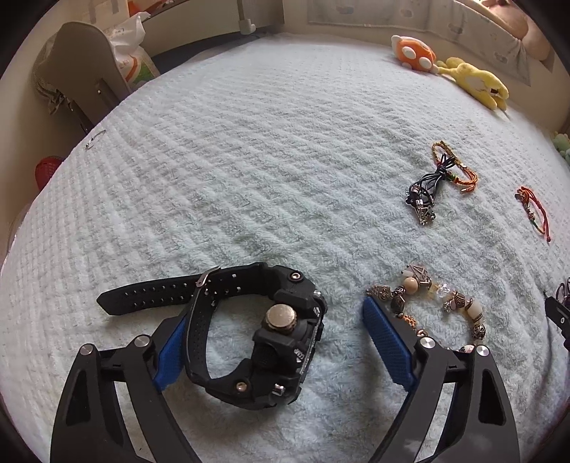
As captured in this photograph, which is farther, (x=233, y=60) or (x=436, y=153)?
(x=233, y=60)

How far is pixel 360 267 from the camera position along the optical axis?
11.9 centimetres

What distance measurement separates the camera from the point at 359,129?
0.621 feet

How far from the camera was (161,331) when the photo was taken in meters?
0.074

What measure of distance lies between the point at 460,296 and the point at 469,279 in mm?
18

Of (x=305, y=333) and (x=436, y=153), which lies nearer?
(x=305, y=333)

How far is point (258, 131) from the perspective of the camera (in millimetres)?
193

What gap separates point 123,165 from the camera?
0.191 m

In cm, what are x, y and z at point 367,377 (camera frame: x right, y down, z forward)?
(4.1, 7.0, 8.8)

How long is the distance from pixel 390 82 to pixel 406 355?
405mm

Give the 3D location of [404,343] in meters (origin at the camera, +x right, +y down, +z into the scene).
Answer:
(0.046, 0.040, 0.068)

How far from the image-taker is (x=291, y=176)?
0.157m

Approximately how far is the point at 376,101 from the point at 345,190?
0.179 meters

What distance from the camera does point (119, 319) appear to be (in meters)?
0.106

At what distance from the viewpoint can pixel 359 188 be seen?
0.491 ft

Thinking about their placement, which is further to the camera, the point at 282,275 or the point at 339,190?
the point at 339,190

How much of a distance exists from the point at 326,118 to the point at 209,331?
217 mm

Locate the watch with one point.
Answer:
[256,331]
